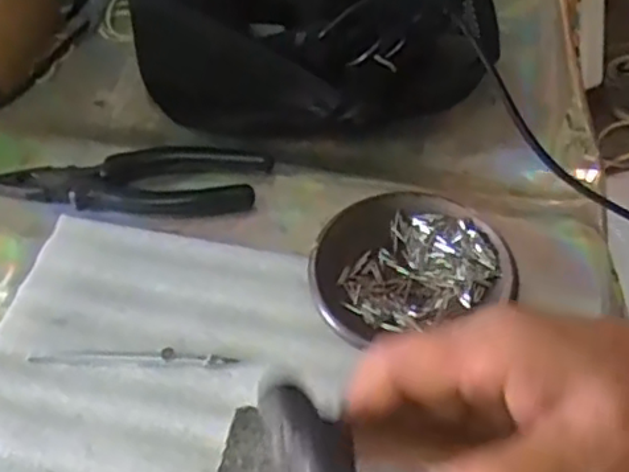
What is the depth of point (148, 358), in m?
0.39
